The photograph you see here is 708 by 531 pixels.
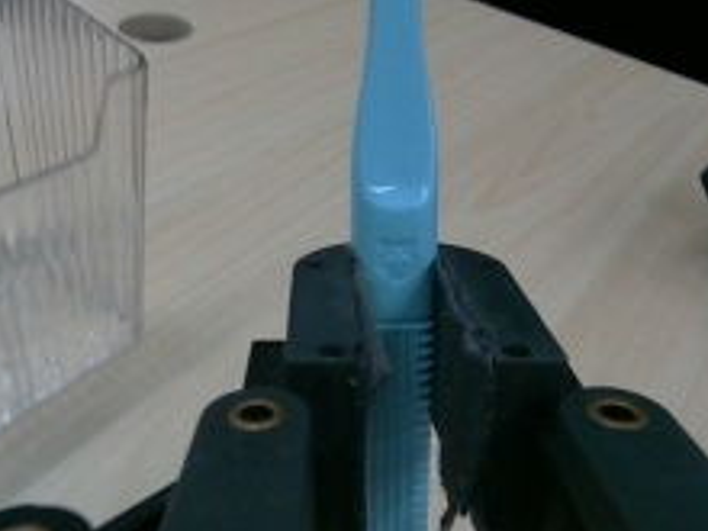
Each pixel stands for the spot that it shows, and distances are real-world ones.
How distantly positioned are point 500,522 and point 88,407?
181 mm

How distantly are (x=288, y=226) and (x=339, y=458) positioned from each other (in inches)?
9.60

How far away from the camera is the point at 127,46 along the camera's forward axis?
0.624 ft

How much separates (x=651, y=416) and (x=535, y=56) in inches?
19.26

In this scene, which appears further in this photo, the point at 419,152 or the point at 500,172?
the point at 500,172

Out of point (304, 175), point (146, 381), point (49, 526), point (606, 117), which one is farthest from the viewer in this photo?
point (606, 117)

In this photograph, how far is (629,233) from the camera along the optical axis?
0.35 metres

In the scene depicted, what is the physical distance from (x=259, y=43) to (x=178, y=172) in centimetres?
16.7

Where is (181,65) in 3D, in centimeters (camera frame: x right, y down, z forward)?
(-10.6, -12.3, 42.5)

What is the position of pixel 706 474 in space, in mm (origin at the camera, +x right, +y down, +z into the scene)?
(31, 18, 62)

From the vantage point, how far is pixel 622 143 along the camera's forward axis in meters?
0.43

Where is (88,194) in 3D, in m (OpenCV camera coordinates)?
(-0.075, -0.020, 0.195)

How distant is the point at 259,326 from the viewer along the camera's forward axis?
0.874 ft

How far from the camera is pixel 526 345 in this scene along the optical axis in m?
0.08

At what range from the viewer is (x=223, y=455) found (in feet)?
0.21

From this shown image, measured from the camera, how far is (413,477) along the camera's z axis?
0.10 metres

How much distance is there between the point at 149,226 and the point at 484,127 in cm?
21.4

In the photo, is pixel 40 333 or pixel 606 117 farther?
pixel 606 117

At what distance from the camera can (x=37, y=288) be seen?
198mm

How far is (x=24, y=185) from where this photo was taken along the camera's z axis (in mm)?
176

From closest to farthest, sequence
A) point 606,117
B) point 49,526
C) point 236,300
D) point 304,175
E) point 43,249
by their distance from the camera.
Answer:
point 49,526, point 43,249, point 236,300, point 304,175, point 606,117

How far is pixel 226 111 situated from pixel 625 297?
23.0 centimetres

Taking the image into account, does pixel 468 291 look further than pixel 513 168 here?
No
